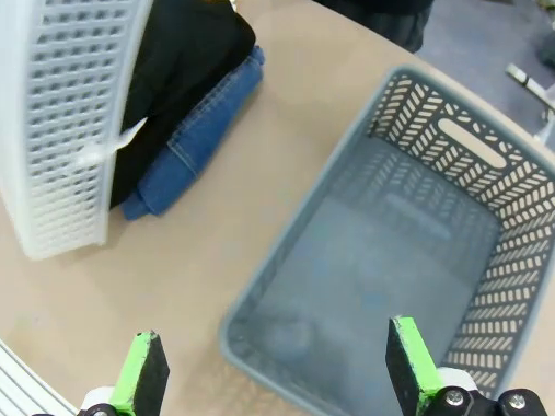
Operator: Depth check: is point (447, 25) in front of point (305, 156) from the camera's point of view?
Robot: No
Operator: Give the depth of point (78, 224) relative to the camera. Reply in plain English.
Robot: The distance from the camera to point (78, 224) is 31.5 centimeters.
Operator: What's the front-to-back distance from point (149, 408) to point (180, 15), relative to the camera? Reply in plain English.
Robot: In this image, point (180, 15) is behind point (149, 408) by roughly 22.3 centimeters.
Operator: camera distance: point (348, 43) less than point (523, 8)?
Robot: Yes
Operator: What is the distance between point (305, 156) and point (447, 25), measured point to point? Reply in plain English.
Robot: The direct distance between point (305, 156) and point (447, 25) works out to 171.2 centimeters.
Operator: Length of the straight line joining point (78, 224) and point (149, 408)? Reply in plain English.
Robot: The distance of point (78, 224) from point (149, 408) is about 25.0 centimeters.
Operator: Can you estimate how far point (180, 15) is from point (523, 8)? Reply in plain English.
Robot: The Euclidean distance from point (523, 8) to point (180, 15) measures 241.4 centimeters.
